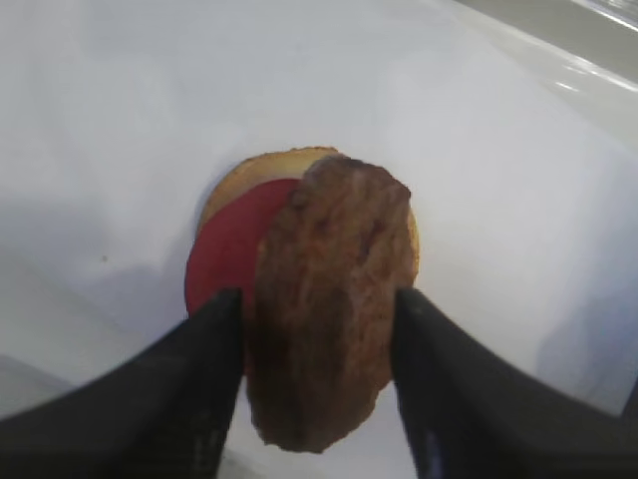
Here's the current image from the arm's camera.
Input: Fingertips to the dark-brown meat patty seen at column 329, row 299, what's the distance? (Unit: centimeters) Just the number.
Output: 0.8
